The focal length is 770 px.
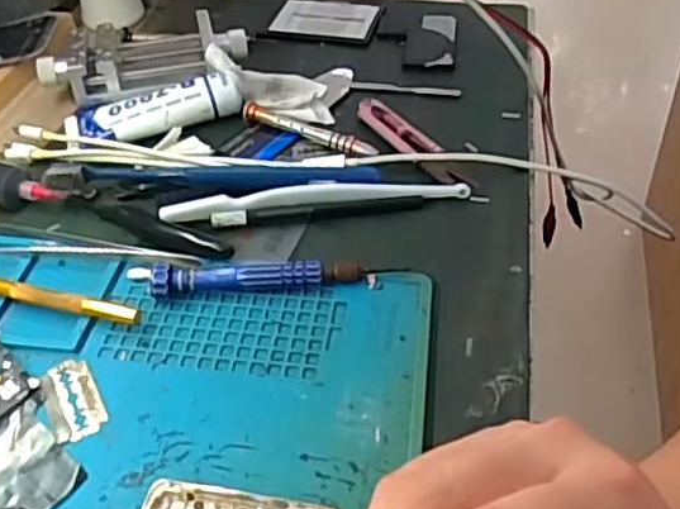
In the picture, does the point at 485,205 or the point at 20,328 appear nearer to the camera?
the point at 20,328

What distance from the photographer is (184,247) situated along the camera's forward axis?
395mm

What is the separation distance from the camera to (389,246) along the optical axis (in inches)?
15.90

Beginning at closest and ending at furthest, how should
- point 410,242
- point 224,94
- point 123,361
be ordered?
point 123,361 → point 410,242 → point 224,94

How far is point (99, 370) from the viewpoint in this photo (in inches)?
13.63

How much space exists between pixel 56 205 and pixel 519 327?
0.26 meters

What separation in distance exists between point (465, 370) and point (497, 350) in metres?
0.02

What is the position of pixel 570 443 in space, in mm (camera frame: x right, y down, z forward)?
(65, 53, 227)

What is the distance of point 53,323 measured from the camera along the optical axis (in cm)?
36.4

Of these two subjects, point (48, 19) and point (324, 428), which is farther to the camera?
point (48, 19)

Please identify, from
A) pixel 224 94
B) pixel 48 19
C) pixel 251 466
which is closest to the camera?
pixel 251 466

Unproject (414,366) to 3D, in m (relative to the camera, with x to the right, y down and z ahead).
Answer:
(0.032, 0.048, 0.343)

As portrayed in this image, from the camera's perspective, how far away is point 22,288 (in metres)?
0.37

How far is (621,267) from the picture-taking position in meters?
1.20

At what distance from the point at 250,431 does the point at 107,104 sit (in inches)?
10.43

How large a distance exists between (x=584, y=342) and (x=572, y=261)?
0.13m

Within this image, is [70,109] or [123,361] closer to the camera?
[123,361]

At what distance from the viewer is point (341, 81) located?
50.9cm

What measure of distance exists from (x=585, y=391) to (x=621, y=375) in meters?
0.06

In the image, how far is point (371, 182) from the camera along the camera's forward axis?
0.42m

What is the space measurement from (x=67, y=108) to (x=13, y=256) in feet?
0.51

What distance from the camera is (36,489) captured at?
1.002 ft

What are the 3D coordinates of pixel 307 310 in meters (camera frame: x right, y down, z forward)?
(-0.016, 0.026, 0.369)
